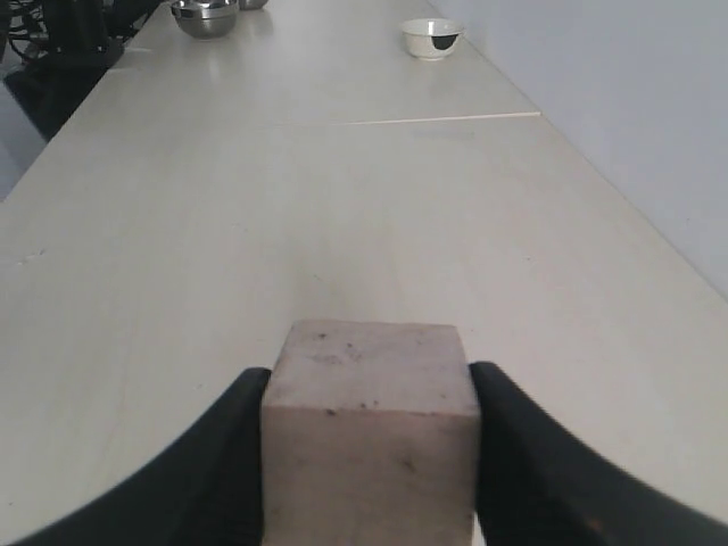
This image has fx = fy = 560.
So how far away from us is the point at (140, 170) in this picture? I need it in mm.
696 mm
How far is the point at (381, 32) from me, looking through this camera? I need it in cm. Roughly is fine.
119 cm
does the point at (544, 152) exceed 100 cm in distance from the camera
no
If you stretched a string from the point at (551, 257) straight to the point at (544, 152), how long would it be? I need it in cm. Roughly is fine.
23 cm
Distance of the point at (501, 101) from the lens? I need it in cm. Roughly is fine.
87 cm
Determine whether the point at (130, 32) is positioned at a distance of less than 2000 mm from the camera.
yes
